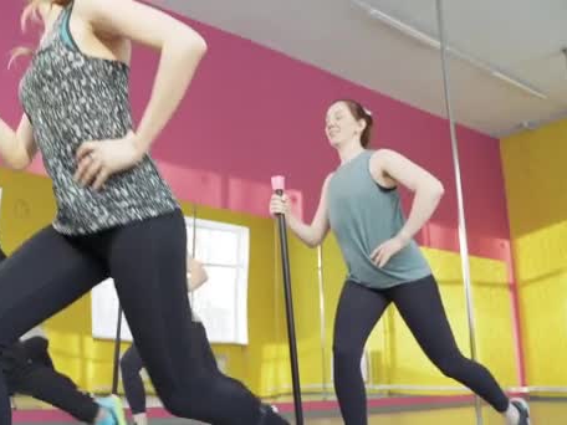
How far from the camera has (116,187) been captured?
1.07m

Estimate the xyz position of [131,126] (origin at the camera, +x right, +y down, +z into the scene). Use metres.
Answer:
(-0.26, -0.15, 1.13)

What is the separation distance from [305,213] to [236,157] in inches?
29.3

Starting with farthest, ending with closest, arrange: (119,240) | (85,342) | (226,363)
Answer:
(226,363) > (85,342) > (119,240)

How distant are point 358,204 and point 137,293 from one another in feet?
4.33

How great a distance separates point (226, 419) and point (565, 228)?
20.1 ft

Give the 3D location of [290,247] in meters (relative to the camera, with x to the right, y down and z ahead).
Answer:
(0.05, 0.27, 5.07)

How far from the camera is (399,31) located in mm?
5123

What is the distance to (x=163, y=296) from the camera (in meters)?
1.07

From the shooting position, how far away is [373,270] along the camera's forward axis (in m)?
2.21

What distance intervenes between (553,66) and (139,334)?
5574 mm

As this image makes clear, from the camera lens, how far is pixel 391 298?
224cm

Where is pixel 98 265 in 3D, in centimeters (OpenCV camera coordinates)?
(-33, 10, 119)

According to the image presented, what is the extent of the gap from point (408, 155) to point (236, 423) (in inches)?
210

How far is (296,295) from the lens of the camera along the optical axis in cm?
493

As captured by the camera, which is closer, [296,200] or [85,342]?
[85,342]

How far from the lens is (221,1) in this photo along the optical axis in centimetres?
468

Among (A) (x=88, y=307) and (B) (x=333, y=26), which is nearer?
(A) (x=88, y=307)

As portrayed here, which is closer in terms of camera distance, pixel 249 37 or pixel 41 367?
pixel 41 367

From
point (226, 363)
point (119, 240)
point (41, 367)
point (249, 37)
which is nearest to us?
point (119, 240)

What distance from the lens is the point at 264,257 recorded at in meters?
4.75

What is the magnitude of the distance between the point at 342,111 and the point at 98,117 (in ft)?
4.97

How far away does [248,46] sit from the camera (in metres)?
5.18
